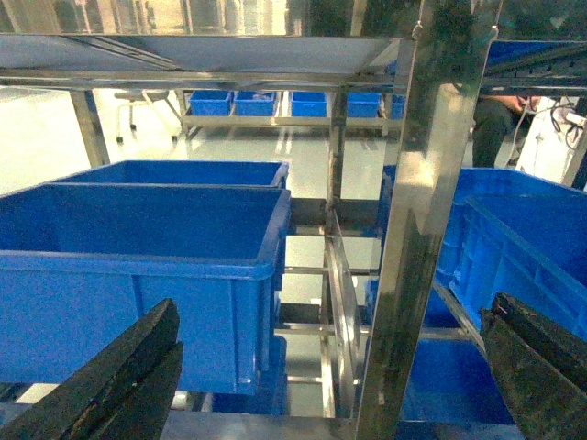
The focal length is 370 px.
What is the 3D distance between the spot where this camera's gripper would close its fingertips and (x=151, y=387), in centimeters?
4.8

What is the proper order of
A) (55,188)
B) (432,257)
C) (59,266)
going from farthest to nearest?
(55,188)
(59,266)
(432,257)

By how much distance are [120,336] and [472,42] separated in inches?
7.54

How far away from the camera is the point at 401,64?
0.20 metres

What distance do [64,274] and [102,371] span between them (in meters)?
0.36

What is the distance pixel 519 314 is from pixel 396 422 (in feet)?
0.98

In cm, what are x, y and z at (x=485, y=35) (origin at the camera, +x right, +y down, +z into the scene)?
(8.7, -9.2, 17.4)

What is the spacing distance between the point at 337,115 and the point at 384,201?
2.483 feet

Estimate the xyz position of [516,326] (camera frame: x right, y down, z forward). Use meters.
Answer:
(0.053, 0.024, 0.090)

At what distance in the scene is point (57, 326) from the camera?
400 millimetres

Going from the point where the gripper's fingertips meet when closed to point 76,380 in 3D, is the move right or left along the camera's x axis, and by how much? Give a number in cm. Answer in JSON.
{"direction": "left", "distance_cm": 5.1}

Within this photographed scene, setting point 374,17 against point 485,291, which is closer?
point 374,17

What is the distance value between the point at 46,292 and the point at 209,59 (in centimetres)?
29.0

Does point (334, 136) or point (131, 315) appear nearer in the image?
point (131, 315)

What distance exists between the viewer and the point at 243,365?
1.358 ft

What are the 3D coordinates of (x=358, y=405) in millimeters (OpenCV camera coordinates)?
(54, 168, 349)

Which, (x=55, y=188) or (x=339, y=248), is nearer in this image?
(x=55, y=188)

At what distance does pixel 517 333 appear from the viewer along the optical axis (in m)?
0.09

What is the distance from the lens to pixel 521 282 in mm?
428

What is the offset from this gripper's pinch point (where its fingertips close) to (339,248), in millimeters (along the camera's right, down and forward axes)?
(79, 24, 748)

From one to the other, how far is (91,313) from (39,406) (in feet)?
1.23

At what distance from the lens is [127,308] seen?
384 millimetres

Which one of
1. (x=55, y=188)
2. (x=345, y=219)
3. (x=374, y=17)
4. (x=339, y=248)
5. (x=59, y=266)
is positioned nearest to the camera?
(x=374, y=17)

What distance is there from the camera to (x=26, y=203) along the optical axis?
635 millimetres

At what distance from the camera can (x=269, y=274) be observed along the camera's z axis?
0.36 metres

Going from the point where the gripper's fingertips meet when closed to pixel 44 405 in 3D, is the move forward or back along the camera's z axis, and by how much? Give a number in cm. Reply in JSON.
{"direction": "back", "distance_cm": 3.6}

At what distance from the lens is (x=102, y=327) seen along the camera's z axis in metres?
0.40
